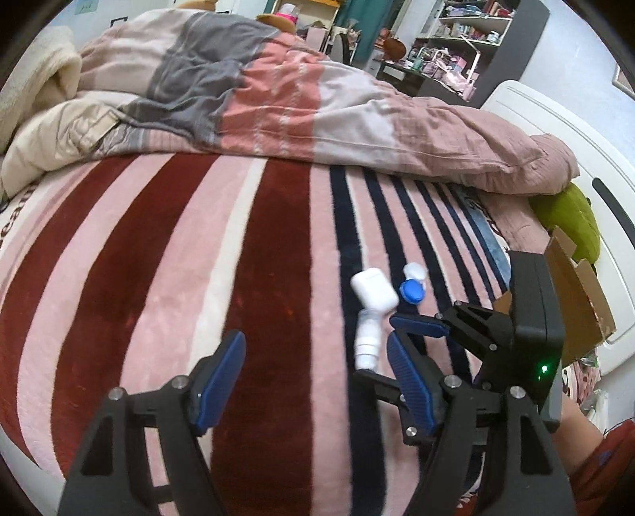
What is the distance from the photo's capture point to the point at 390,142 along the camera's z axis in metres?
0.387

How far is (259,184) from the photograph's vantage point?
1.014ft

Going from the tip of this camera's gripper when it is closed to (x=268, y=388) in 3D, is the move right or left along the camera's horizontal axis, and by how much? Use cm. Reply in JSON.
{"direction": "left", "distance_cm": 3.6}

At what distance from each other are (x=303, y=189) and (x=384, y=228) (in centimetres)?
12.9

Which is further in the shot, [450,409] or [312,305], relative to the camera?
[312,305]

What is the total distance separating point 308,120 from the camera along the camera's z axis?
33.9 centimetres

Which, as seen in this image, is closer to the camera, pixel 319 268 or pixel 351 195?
pixel 319 268

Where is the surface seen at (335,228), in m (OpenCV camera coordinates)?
(0.024, -0.051, 0.302)

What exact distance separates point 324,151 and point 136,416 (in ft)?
1.341

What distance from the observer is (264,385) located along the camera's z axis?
0.540ft

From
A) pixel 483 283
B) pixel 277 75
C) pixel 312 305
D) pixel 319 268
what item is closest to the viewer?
pixel 312 305

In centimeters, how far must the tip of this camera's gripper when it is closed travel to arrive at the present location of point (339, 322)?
9.4

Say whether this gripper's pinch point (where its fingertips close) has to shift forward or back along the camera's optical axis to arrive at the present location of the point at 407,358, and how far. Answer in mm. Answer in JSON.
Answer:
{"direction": "back", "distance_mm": 40}

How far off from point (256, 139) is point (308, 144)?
0.085 metres

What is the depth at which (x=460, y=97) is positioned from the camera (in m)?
0.975

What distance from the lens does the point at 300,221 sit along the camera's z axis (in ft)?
0.946

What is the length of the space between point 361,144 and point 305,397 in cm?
38.8

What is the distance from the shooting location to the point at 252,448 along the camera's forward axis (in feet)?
0.433

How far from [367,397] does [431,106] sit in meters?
0.579

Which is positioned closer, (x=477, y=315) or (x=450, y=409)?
(x=450, y=409)

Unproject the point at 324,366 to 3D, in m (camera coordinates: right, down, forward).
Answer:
(0.007, 0.081, 0.190)

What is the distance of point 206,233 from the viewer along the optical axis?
23.2cm

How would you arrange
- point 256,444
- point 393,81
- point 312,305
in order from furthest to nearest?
point 393,81
point 312,305
point 256,444

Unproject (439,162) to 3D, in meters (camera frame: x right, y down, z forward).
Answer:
(0.247, -0.213, 0.411)

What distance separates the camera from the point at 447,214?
0.450 metres

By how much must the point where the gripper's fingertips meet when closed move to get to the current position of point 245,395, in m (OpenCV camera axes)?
(-0.052, 0.058, 0.025)

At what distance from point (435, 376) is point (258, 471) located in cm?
13.9
